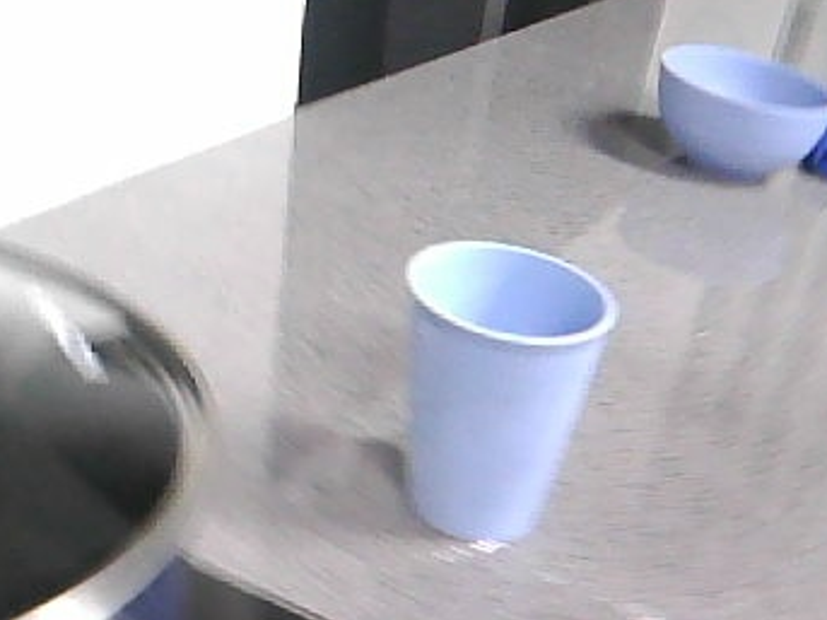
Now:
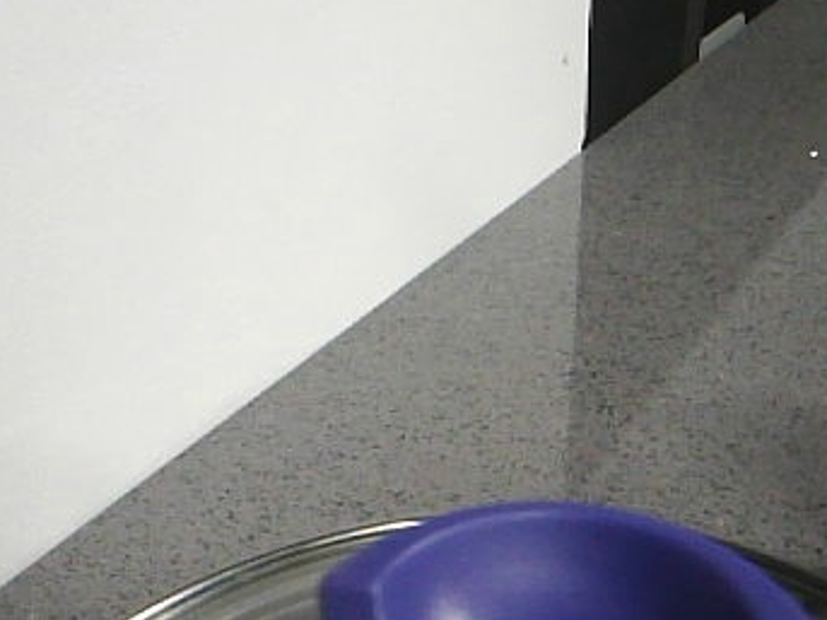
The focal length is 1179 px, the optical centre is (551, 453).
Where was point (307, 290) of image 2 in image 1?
out of view
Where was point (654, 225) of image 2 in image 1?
[329, 180]
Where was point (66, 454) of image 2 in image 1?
out of view
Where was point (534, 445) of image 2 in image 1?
hidden
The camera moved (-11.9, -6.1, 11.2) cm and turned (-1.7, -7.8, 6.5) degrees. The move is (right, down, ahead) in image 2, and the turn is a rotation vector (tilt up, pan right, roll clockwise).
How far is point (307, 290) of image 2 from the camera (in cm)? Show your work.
In image 1: out of view, so can't triangulate
Depth by eye: about 53.0 cm
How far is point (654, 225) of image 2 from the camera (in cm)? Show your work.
In image 1: (329, 180)
Lens distortion: small
Corrected for the turn = (329, 180) rotated by (1.7, 7.8, -6.5) degrees = (460, 166)
Parallax in x = 460 - 654 = -194 px
Pixels from centre = 460 - 551 = -91 px
Depth = (focal length * move right - pixels from centre * move ahead) / parallax = (1179 * (-11.9) - (-91) * 11.2) / (-194) = (-14030.1 - (-1019.2)) / (-194) = -13010.9 / (-194) = 67.1 cm
